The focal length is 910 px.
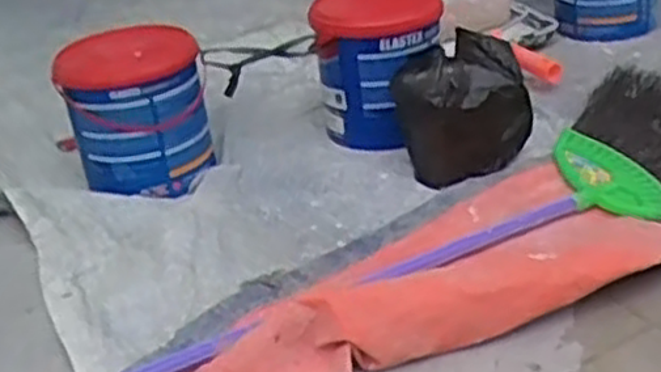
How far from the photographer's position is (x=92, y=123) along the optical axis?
1123 mm

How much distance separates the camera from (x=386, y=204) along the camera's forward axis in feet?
3.536

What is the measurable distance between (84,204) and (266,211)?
0.726 ft

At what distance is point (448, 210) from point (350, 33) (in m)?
0.286

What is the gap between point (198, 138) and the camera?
3.931ft

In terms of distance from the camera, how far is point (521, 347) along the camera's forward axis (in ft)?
2.708

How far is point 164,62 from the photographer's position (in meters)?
1.116

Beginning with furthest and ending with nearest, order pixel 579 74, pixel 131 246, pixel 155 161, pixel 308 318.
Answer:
1. pixel 579 74
2. pixel 155 161
3. pixel 131 246
4. pixel 308 318

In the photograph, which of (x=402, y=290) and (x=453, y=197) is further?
(x=453, y=197)

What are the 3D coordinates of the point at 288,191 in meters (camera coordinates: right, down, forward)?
(-0.051, 0.007, 1.104)

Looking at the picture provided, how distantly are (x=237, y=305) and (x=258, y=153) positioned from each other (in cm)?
34.8

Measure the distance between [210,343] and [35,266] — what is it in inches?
12.26

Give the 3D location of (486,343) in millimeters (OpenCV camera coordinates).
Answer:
(143, 145, 828)

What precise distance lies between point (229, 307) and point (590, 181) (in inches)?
17.47

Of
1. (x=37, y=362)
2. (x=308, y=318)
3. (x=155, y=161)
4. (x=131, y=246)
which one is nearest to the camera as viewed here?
(x=308, y=318)

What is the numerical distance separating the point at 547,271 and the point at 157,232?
1.436 ft

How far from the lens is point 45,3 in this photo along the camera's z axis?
2.032m

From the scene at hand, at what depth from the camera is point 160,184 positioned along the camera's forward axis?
1.155 meters

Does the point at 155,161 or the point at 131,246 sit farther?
the point at 155,161

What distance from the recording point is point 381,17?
46.74 inches

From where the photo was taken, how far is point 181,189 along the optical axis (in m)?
1.163

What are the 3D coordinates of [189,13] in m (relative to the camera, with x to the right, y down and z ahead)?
(-0.285, -0.347, 1.844)

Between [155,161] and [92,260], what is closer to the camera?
[92,260]
